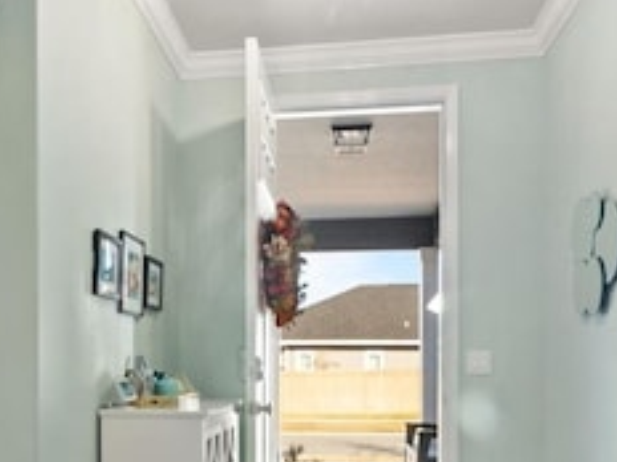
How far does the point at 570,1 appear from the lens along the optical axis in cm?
389

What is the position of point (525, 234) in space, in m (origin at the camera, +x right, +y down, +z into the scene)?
(0.98, 0.04, 4.34)

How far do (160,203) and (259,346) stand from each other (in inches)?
32.4

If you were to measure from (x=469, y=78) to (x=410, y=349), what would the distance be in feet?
18.0

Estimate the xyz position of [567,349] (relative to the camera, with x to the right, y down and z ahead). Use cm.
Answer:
(106, 51, 388)

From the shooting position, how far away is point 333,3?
12.9ft

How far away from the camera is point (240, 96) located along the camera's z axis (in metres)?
4.44

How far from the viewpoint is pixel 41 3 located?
96.4 inches

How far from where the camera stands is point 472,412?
4.25m

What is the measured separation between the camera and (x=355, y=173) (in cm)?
702

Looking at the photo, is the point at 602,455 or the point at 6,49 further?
the point at 602,455

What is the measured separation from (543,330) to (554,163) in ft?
2.49

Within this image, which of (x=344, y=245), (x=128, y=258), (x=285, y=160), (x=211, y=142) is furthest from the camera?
(x=344, y=245)

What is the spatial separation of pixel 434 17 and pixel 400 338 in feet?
19.6

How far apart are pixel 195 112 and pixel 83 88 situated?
1638mm

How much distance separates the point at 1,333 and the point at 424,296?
6.45 metres

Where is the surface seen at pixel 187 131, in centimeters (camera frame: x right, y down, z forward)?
(-62, -49, 443)

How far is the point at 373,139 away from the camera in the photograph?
6.03 meters

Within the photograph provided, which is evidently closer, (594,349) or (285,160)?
(594,349)

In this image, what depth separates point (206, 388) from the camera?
4236mm

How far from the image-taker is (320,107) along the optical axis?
4488 millimetres

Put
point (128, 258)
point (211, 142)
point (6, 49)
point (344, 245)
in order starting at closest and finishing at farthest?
point (6, 49), point (128, 258), point (211, 142), point (344, 245)
